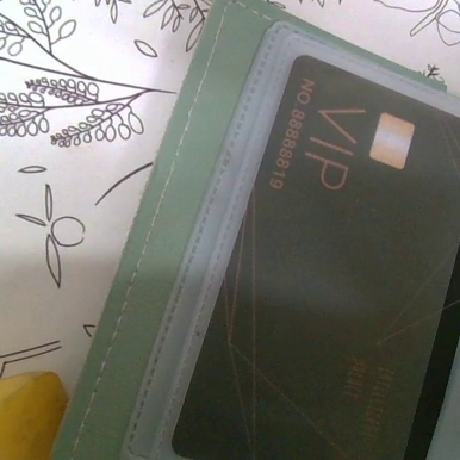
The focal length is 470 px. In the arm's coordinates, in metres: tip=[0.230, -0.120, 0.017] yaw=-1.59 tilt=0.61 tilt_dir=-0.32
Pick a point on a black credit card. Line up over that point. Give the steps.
Black credit card: pixel (342, 311)
Where the gripper would land: (272, 387)
Offset right in the picture ≈ 0.015 m
Offset up in the picture ≈ 0.015 m
Picture right, in the arm's axes = (cos(yaw), sin(yaw)) = (cos(-1.59), sin(-1.59)) = (-0.019, -1.000)
Picture up, in the arm's axes = (-sin(yaw), cos(yaw)) = (1.000, -0.019)
Move = offset right × picture right + offset up × picture up = 0.015 × (-0.019, -1.000) + 0.015 × (1.000, -0.019) = (0.015, -0.015) m
Goal = tip + move = (0.230, -0.120) + (0.015, -0.015) = (0.245, -0.135) m
Distance to move = √(0.015² + (-0.015)²) = 0.021 m
Lined up before moving (within 0.02 m)? 0.021 ≥ 0.02, so no
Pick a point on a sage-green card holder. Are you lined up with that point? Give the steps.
Sage-green card holder: pixel (156, 271)
Where the gripper would land: (272, 387)
Offset right in the picture ≈ -0.022 m
Offset up in the picture ≈ 0.025 m
Picture right, in the arm's axes = (cos(yaw), sin(yaw)) = (cos(-1.59), sin(-1.59)) = (-0.019, -1.000)
Picture up, in the arm's axes = (-sin(yaw), cos(yaw)) = (1.000, -0.019)
Move = offset right × picture right + offset up × picture up = -0.022 × (-0.019, -1.000) + 0.025 × (1.000, -0.019) = (0.025, 0.022) m
Goal = tip + move = (0.230, -0.120) + (0.025, 0.022) = (0.255, -0.098) m
Distance to move = √(0.025² + 0.022²) = 0.033 m
Lined up (within 0.02 m)? 0.033 ≥ 0.02, so no
